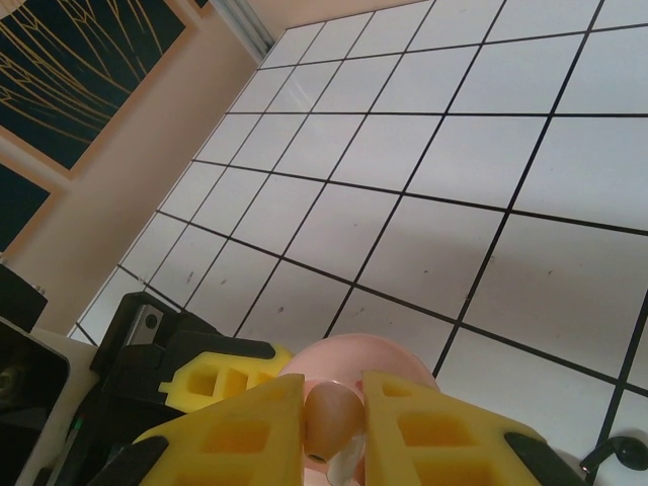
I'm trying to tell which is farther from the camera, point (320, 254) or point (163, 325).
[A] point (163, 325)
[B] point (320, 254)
[B] point (320, 254)
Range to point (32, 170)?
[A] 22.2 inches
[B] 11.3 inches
[A] 22.2 inches
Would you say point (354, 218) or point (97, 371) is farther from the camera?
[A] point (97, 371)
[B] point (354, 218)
[B] point (354, 218)
